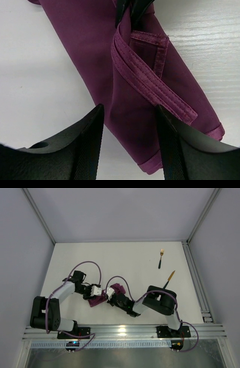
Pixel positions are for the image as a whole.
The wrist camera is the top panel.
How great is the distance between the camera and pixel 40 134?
0.700 feet

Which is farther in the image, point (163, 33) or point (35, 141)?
point (35, 141)

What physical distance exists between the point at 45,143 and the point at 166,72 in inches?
4.42

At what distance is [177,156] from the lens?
0.276 ft

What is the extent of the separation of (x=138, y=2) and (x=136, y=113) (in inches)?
3.26

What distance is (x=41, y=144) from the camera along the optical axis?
77 millimetres

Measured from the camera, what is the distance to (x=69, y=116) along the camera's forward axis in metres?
0.20

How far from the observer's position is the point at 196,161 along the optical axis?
0.06 metres

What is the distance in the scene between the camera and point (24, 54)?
0.20m

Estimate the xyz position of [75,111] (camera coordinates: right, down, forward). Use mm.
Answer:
(-44, 22, 199)

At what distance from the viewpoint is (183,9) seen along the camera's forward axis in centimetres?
15.9

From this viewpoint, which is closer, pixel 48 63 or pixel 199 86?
pixel 199 86

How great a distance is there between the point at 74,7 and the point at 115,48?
0.06 m

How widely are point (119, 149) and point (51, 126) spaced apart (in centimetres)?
7.6

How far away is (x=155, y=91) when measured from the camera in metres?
0.15

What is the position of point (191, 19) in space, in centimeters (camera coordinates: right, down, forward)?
(6.2, -6.1, 15.9)

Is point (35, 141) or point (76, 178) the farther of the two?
point (35, 141)

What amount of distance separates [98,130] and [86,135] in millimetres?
31

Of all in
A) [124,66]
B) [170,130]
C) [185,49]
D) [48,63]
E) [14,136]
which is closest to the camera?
[170,130]

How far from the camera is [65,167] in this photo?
67 millimetres

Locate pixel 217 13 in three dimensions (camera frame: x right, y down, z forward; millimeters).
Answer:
(83, -65, 153)

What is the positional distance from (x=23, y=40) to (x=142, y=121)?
0.15m

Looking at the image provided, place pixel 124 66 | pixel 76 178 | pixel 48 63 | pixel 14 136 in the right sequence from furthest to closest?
pixel 14 136
pixel 48 63
pixel 124 66
pixel 76 178
